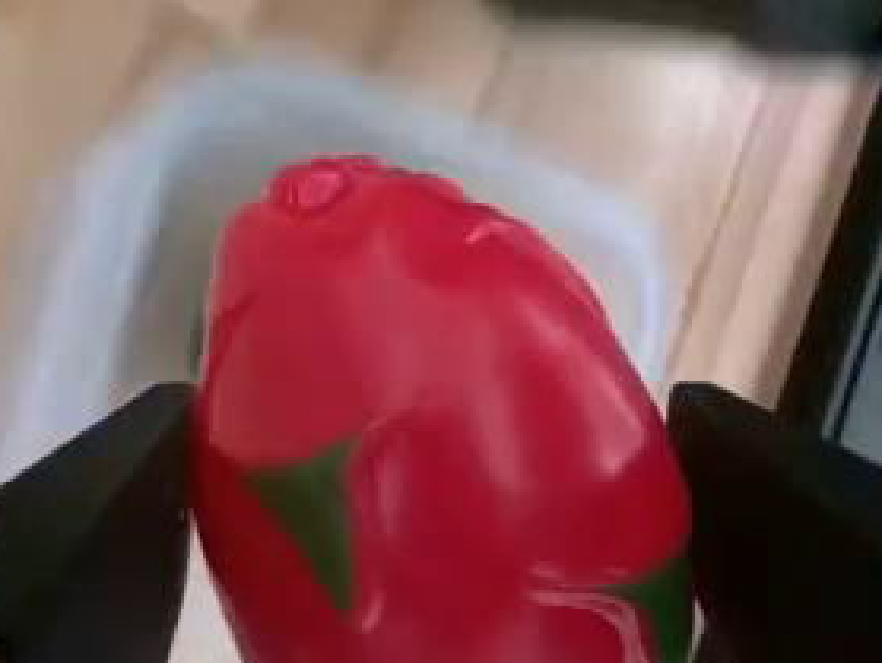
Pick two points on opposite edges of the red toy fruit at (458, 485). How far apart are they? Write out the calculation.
Real size ≈ 4.3 cm
Edges: (195, 485), (683, 485)
Size in the image = 683 - 195 = 488 px
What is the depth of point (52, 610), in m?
0.064
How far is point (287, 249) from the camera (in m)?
0.094
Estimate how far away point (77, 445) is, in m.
0.086
